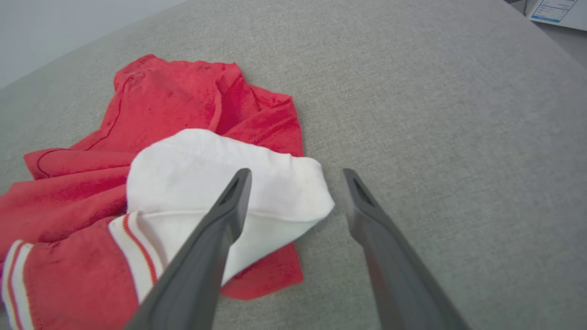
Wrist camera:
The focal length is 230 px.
Operator: depth from camera for the surface at (169, 44)
No need to be exact. Answer in a sentence.
Robot: The camera depth at the surface at (169, 44) is 262 millimetres.
Operator: How far does the surface at (233, 107) sit from the surface at (252, 87)? No need to be exact. Answer in a sentence.
Robot: The real-world distance between the surface at (252, 87) and the surface at (233, 107) is approximately 27 millimetres.
Operator: Quick one: the surface at (494, 254) or the surface at (252, 87), which is farther out from the camera? Answer in a sentence.
Robot: For the surface at (252, 87) versus the surface at (494, 254), the deeper object is the surface at (252, 87).
Operator: Checking: how far is the surface at (311, 232) from my camera right now? No need to be exact. Answer in a sentence.
Robot: Along the camera's viewing axis, the surface at (311, 232) is 147 millimetres out.
